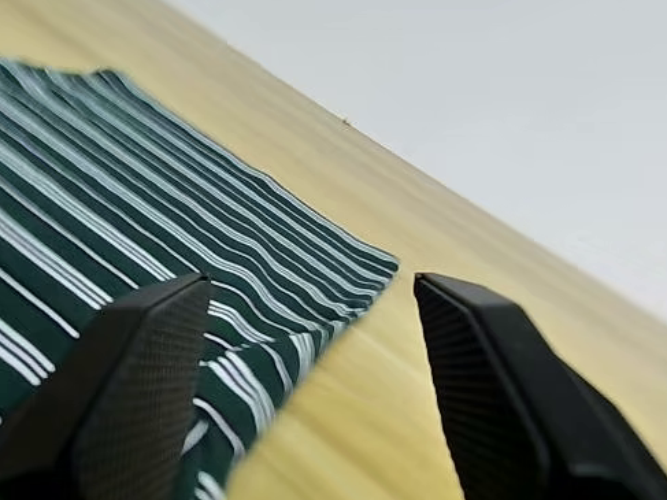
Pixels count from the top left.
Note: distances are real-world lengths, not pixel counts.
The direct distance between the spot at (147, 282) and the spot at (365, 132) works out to 25in.
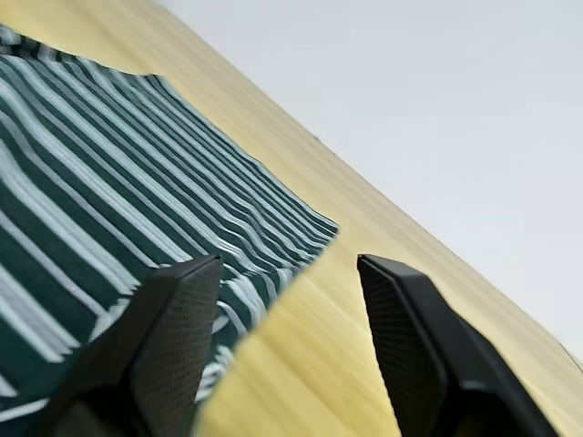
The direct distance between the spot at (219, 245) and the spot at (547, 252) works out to 29in.
